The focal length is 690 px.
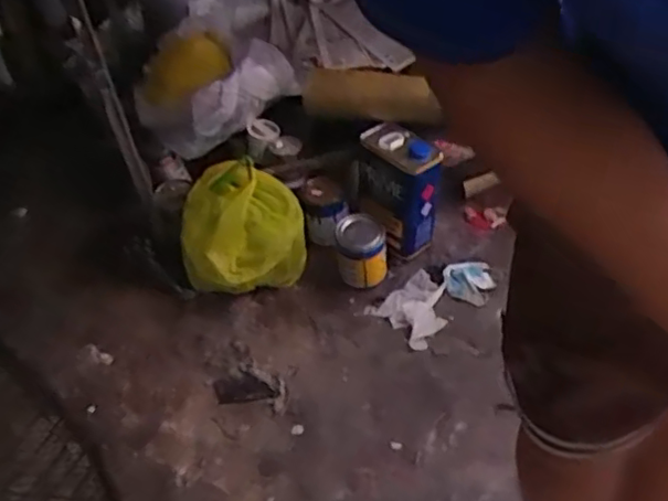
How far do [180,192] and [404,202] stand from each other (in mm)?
516

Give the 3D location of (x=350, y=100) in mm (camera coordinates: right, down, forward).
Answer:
(38, -337, 1556)

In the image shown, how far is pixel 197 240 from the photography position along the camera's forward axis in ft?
4.696

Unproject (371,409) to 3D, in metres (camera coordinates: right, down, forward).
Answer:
(0.070, 0.294, 1.274)

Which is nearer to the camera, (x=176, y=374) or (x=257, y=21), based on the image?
(x=176, y=374)

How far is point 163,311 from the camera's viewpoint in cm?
152.2

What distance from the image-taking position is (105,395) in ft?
4.346

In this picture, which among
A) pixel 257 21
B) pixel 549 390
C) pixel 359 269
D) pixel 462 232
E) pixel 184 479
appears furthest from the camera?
pixel 257 21

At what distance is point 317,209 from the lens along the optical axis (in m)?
1.497

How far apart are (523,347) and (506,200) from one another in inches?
40.30

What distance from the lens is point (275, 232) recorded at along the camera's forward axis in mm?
1438

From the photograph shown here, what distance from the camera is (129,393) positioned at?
1.374m

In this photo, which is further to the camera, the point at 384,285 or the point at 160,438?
the point at 384,285

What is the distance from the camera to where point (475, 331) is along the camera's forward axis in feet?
4.521

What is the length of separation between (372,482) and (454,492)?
0.139 m

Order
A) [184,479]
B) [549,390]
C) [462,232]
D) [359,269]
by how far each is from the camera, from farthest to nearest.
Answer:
[462,232]
[359,269]
[184,479]
[549,390]

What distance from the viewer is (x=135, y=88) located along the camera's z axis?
1.585 meters

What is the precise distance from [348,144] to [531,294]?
3.222 ft

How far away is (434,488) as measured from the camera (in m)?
1.171

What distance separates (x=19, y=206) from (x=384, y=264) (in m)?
0.963

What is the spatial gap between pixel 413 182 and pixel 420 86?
0.244m

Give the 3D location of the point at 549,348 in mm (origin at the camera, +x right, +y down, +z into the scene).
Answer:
(199, 90, 631)

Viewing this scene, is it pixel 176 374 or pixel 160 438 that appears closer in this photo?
pixel 160 438
